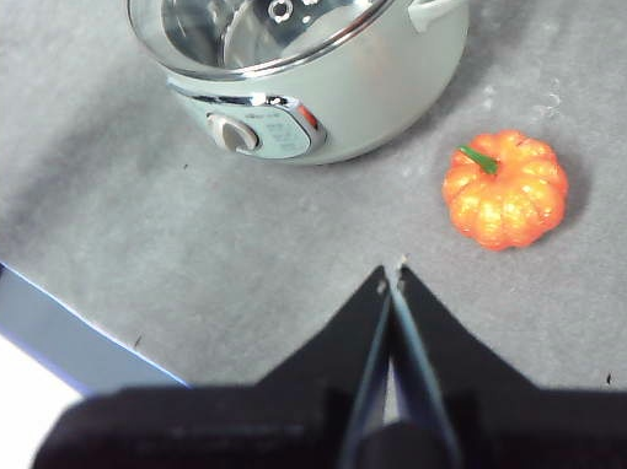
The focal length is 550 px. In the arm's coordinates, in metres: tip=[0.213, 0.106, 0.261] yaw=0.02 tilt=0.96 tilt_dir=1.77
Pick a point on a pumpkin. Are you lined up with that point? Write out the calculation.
Pumpkin: pixel (505, 192)
Going straight down, the gripper lands at: (488, 428)
Error right in the image ≈ 0.028 m
Error up in the image ≈ 0.133 m
Image right, in the arm's axes = (cos(yaw), sin(yaw)) = (cos(0.02), sin(0.02)) = (1.000, 0.020)
Image up, in the arm's axes = (-sin(yaw), cos(yaw)) = (-0.020, 1.000)
Move = error right · image right + error up · image up = 0.028 · (1.000, 0.020) + 0.133 · (-0.020, 1.000) = (0.025, 0.134) m
New position = tip + move = (0.213, 0.106) + (0.025, 0.134) = (0.238, 0.240) m
Distance to move = √(0.025² + 0.134²) = 0.136 m
Lined up (within 0.02 m)? 0.136 ≥ 0.02, so no
